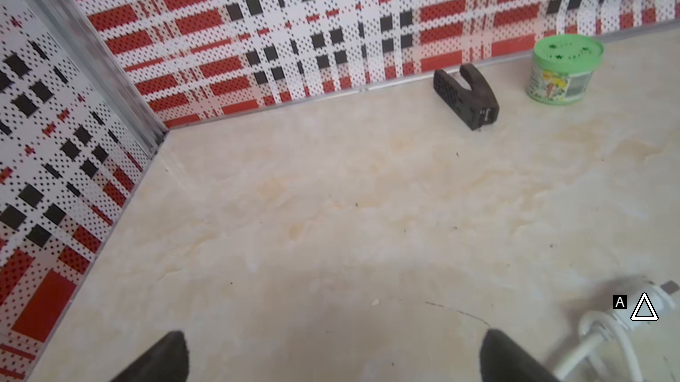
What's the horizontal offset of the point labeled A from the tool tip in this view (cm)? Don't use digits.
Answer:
right twenty-one centimetres
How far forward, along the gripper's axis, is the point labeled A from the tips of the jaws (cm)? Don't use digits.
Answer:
eight centimetres
